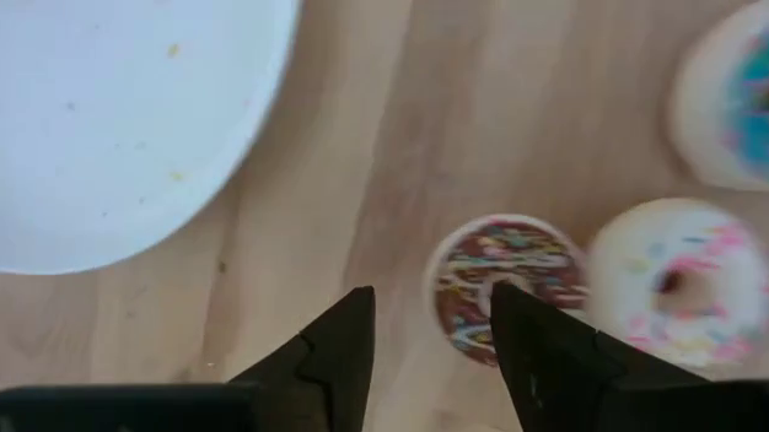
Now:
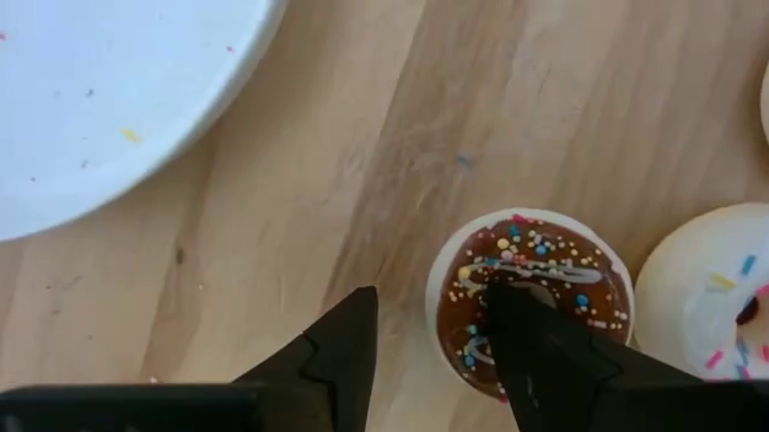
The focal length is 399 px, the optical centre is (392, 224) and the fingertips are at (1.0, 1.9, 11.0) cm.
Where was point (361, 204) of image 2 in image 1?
[362, 217]
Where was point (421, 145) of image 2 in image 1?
[406, 167]
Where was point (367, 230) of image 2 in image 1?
[369, 237]
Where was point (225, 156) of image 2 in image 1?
[250, 187]
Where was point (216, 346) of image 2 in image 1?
[258, 334]
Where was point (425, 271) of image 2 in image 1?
[419, 267]
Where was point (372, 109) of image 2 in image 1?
[365, 144]
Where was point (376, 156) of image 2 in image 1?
[370, 179]
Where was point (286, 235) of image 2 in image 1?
[304, 245]
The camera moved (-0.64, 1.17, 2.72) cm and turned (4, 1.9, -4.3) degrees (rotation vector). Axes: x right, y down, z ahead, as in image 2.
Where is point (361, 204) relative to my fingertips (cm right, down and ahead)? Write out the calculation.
Same point in image 1: (362, 217)
Lens distortion: small
With the camera's turn undone = (362, 217) rotated by (-4, -1.9, 4.3) degrees = (348, 242)
Parallax in y = 242 - 204 = 38 px
Pixels from centre = 242 - 224 = 18 px
Depth = (focal length * move down - pixels from centre * move ahead) / parallax = (399 * 1.17 - 18 * 2.72) / 38 = (466.83 - 48.96) / 38 = 417.87 / 38 = 11.0 cm
Right of the camera = (x - centre x) * depth / focal length = (361 - 392) * 11.0 / 399 = -0.9 cm
Down from the camera = (y - centre y) * depth / focal length = (204 - 224) * 11.0 / 399 = -0.6 cm
From the fingertips = (right, down, depth) - fingertips = (-0.9, -0.6, 11.0) - (1.0, 1.9, 11.0) = (-1.9, -2.5, 0.0) cm
Between the fingers? no
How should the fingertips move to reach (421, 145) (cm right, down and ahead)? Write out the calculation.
Same point in image 1: (406, 167)
Lens distortion: small
With the camera's turn undone = (406, 167) rotated by (-4, -1.9, 4.3) degrees = (396, 196)
Parallax in y = 196 - 145 = 51 px
Pixels from centre = 196 - 224 = -28 px
Depth = (focal length * move down - pixels from centre * move ahead) / parallax = (399 * 1.17 - (-28) * 2.72) / 51 = (466.83 - (-76.16)) / 51 = 542.99 / 51 = 10.6 cm
Right of the camera = (x - centre x) * depth / focal length = (421 - 392) * 10.6 / 399 = 0.8 cm
Down from the camera = (y - centre y) * depth / focal length = (145 - 224) * 10.6 / 399 = -2.1 cm
From the fingertips = (right, down, depth) - fingertips = (0.8, -2.1, 10.6) - (1.0, 1.9, 11.0) = (-0.2, -4.0, -0.4) cm
Between the fingers? no
